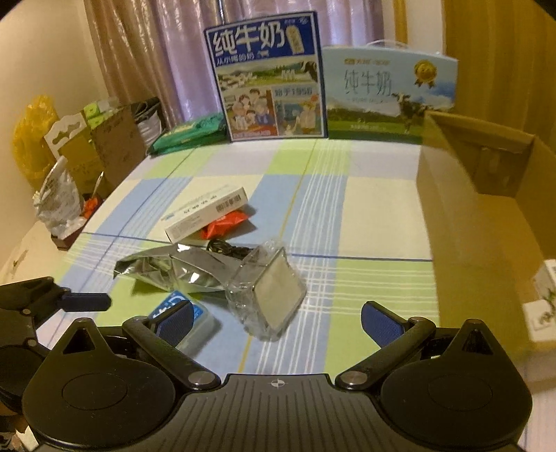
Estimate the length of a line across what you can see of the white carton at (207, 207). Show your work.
Real size: about 12.0 cm
Edges: (165, 231), (243, 188)
Size in pixels = sqrt((243 - 165)^2 + (231 - 188)^2) = 89 px
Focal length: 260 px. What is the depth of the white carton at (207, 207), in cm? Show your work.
Depth = focal length * real size / size in pixels = 260 * 12.0 / 89 = 35.1 cm
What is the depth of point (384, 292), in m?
0.259
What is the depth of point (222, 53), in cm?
41.6
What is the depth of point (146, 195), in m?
0.471
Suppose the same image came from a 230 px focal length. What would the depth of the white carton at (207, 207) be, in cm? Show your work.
Depth = focal length * real size / size in pixels = 230 * 12.0 / 89 = 31.0 cm
